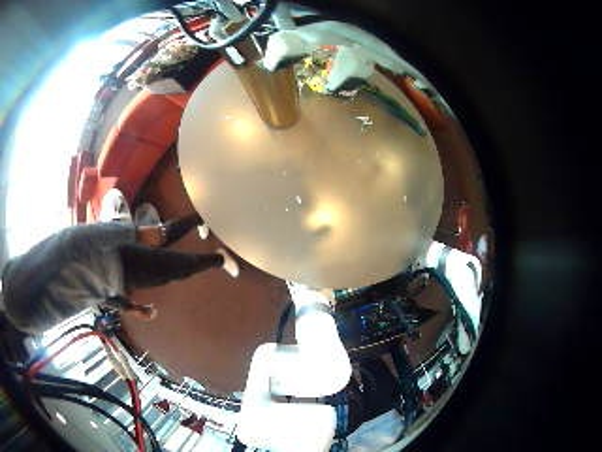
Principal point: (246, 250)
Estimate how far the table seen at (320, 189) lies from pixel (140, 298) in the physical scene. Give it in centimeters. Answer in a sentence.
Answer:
As the crow flies, pixel (140, 298) to the table seen at (320, 189) is 282.5 centimeters.
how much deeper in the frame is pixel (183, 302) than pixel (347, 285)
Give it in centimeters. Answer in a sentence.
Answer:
From the camera, pixel (183, 302) is more distant than pixel (347, 285) by 133.2 centimeters.
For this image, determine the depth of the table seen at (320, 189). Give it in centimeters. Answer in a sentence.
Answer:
The table seen at (320, 189) sits 28.4 centimeters from the camera.
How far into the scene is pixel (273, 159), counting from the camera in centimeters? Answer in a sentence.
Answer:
In camera coordinates, pixel (273, 159) has a depth of 29.8 centimeters.
